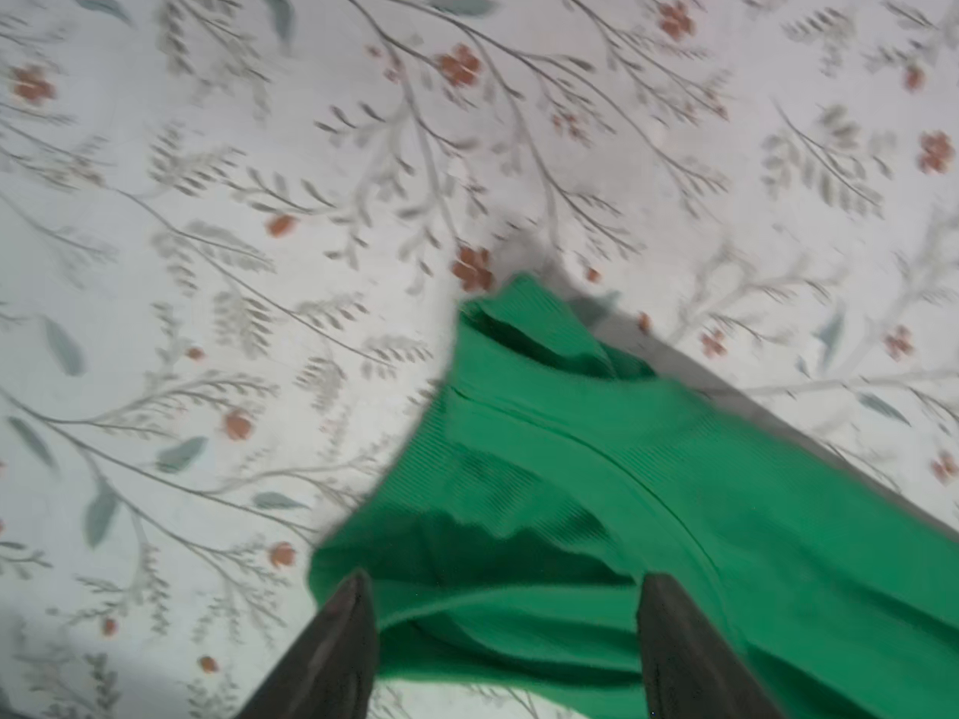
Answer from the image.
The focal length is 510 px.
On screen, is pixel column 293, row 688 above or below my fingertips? below
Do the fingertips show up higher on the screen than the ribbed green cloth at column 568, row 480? no
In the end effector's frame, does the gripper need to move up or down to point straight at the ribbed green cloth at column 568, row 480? down
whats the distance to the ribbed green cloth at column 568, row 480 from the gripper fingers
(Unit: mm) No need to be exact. ~117 millimeters
